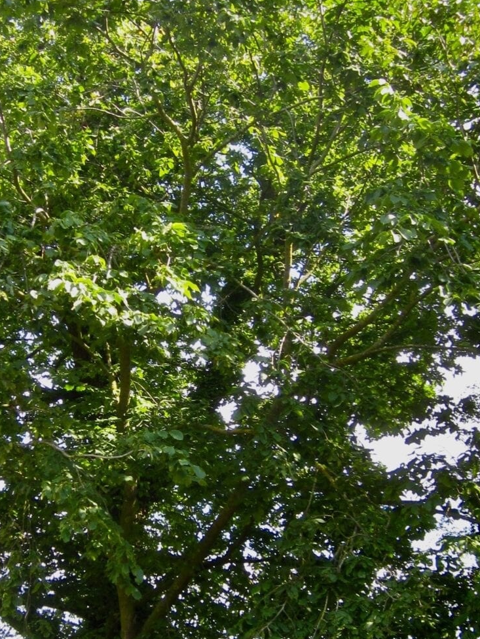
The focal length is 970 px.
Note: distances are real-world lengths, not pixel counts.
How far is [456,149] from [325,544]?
391 centimetres

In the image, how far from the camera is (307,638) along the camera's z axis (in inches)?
319

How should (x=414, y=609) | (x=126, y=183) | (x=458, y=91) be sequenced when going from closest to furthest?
(x=414, y=609)
(x=458, y=91)
(x=126, y=183)

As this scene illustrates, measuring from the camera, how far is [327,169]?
1092 centimetres

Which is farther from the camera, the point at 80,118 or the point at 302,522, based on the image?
the point at 80,118

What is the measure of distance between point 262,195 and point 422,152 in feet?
10.6

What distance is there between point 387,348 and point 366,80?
2597 mm

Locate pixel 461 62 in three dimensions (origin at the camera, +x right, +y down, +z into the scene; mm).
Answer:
(2084, -2426, 9789)

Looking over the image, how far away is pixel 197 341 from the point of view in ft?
31.4

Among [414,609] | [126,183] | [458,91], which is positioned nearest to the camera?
[414,609]

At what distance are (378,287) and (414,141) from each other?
1.62 meters

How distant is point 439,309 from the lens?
954 centimetres

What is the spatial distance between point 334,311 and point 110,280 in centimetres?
331

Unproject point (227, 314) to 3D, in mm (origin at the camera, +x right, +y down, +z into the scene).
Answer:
(-153, -54, 11551)

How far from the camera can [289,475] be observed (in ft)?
30.7

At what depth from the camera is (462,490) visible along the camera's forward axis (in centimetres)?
914

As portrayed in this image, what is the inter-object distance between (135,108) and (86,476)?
4.56m

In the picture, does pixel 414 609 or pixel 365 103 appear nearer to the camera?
pixel 414 609

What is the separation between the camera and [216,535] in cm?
1082

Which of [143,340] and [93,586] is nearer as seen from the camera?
[143,340]

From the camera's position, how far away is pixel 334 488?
9.96m

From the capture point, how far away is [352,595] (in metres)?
8.32

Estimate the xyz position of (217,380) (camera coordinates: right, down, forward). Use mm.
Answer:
(-261, 716, 11288)
